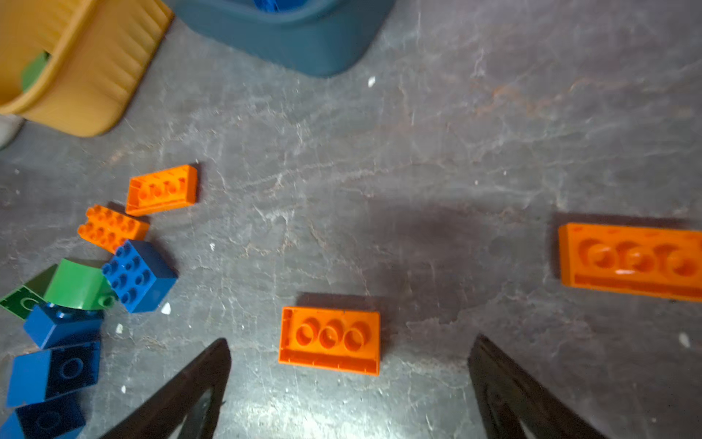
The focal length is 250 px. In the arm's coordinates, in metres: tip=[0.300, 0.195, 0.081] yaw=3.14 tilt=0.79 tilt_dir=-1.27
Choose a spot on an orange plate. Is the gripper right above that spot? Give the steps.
Orange plate: pixel (327, 339)
Where the gripper would land: (372, 329)
Error right in the image ≈ -0.029 m
Error up in the image ≈ -0.007 m
Image right, in the arm's axes = (cos(yaw), sin(yaw)) = (cos(3.14), sin(3.14)) = (-1.000, 0.002)
Image up, in the arm's axes = (-sin(yaw), cos(yaw)) = (-0.002, -1.000)
Move = error right × image right + error up × image up = -0.029 × (-1.000, 0.002) + (-0.007) × (-0.002, -1.000) = (0.029, 0.007) m
Target = tip + move = (0.300, 0.195) + (0.029, 0.007) = (0.329, 0.202) m
Length of the move = √(0.029² + 0.007²) = 0.030 m
Lined up (within 0.02 m)? 0.030 ≥ 0.02, so no
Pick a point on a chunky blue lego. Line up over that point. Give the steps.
Chunky blue lego: pixel (140, 276)
Where the gripper would land: (372, 329)
Error right in the image ≈ -0.176 m
Error up in the image ≈ 0.031 m
Image right, in the arm's axes = (cos(yaw), sin(yaw)) = (cos(3.14), sin(3.14)) = (-1.000, 0.002)
Image up, in the arm's axes = (-sin(yaw), cos(yaw)) = (-0.002, -1.000)
Move = error right × image right + error up × image up = -0.176 × (-1.000, 0.002) + 0.031 × (-0.002, -1.000) = (0.176, -0.031) m
Target = tip + move = (0.300, 0.195) + (0.176, -0.031) = (0.476, 0.164) m
Length of the move = √(0.176² + (-0.031)²) = 0.179 m
Lined up to begin with (within 0.02 m)? 0.179 ≥ 0.02, so no
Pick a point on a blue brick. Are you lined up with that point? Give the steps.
Blue brick: pixel (57, 325)
Where the gripper would land: (372, 329)
Error right in the image ≈ -0.236 m
Error up in the image ≈ -0.002 m
Image right, in the arm's axes = (cos(yaw), sin(yaw)) = (cos(3.14), sin(3.14)) = (-1.000, 0.002)
Image up, in the arm's axes = (-sin(yaw), cos(yaw)) = (-0.002, -1.000)
Move = error right × image right + error up × image up = -0.236 × (-1.000, 0.002) + (-0.002) × (-0.002, -1.000) = (0.236, 0.002) m
Target = tip + move = (0.300, 0.195) + (0.236, 0.002) = (0.536, 0.197) m
Length of the move = √(0.236² + 0.002²) = 0.236 m
Lined up (within 0.02 m)? 0.236 ≥ 0.02, so no
